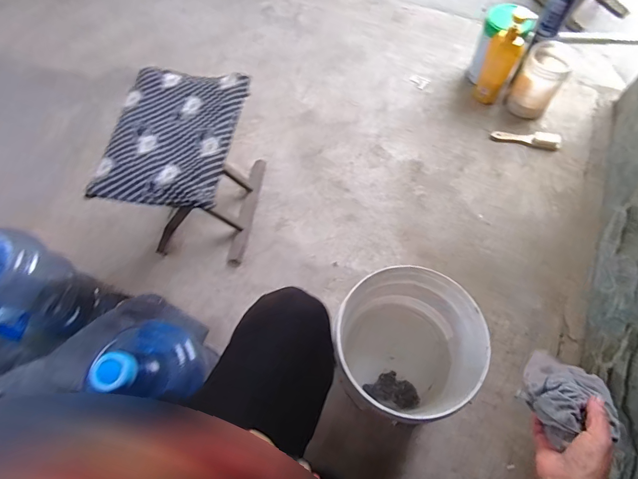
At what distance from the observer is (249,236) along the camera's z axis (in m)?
1.007

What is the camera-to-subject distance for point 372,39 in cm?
132.0

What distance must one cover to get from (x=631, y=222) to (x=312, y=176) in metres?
0.778

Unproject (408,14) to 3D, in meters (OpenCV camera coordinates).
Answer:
(0.328, -0.820, 1.383)

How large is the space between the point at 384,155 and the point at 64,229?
91.4 centimetres

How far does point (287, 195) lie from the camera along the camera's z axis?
3.511 feet

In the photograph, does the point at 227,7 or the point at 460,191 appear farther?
the point at 227,7

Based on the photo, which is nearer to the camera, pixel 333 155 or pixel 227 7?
pixel 333 155

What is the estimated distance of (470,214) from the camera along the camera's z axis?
3.349 feet

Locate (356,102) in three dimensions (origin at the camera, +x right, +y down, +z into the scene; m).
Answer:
(0.119, -0.436, 1.209)

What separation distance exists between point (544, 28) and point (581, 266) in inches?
25.08

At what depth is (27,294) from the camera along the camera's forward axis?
73.0 cm

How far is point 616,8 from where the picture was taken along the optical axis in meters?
1.385

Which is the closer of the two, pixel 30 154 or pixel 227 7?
pixel 30 154

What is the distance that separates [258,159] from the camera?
3.596ft

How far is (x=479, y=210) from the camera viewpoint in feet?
3.356

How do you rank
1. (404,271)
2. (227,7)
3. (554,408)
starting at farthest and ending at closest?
1. (227,7)
2. (404,271)
3. (554,408)

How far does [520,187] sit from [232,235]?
795mm

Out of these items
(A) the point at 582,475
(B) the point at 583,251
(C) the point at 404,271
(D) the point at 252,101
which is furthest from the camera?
(D) the point at 252,101

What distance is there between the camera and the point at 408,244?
3.264 feet

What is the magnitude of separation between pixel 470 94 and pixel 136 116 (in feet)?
3.199

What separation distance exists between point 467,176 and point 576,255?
0.335 meters

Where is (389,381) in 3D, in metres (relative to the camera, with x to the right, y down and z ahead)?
(0.149, 0.298, 0.798)
